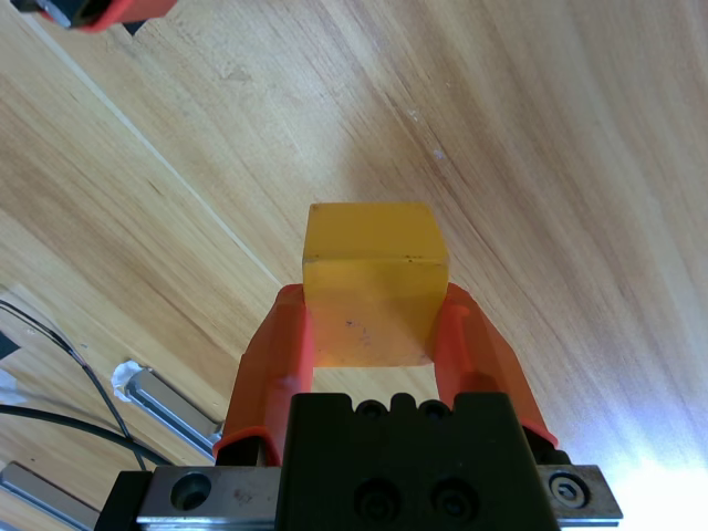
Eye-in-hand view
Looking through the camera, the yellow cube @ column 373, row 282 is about 12 cm away.
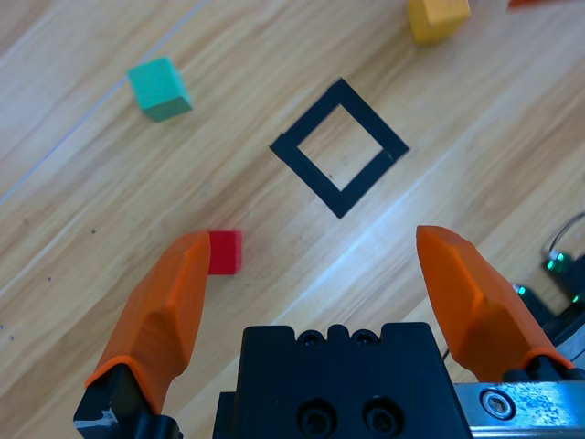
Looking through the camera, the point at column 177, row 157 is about 37 cm away.
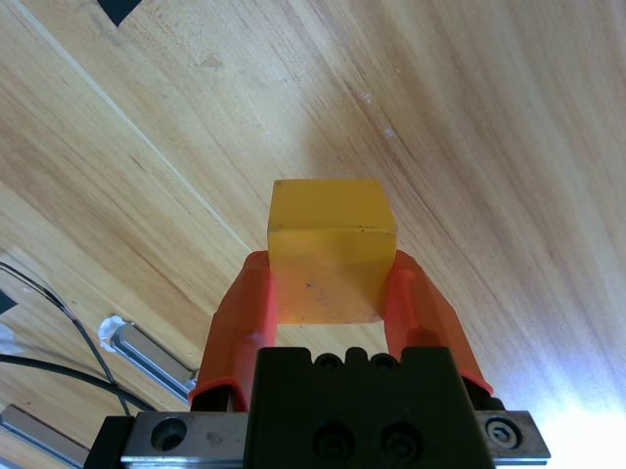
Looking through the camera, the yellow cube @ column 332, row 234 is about 12 cm away.
